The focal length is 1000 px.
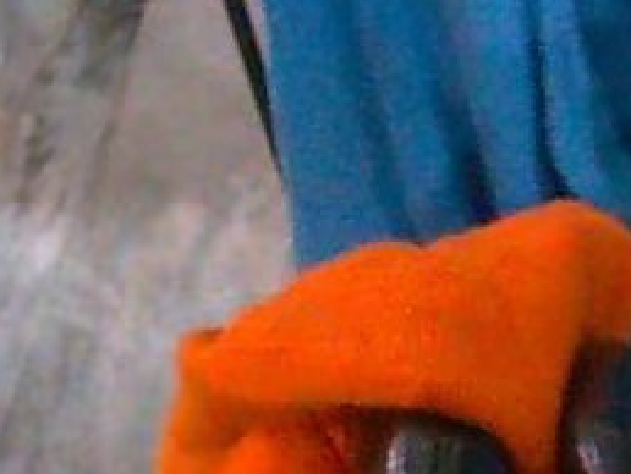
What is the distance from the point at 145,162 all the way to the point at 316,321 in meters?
1.065

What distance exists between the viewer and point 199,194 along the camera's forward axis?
3.549 ft

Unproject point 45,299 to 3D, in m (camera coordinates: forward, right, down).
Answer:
(1.028, -0.266, 0.064)

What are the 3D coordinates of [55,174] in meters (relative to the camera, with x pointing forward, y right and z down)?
(1.139, -0.281, -0.067)

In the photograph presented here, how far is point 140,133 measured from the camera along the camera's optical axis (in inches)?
45.60

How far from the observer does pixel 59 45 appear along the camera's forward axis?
4.215 feet

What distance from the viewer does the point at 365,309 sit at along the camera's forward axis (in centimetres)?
7.9

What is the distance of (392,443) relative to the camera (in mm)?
70

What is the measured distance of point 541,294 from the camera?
3.11 inches

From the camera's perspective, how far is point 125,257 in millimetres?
1044

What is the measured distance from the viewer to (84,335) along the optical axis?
99.0 centimetres

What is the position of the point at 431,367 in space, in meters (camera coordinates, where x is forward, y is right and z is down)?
(0.072, 0.009, 0.010)

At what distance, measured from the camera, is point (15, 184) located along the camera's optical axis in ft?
3.742
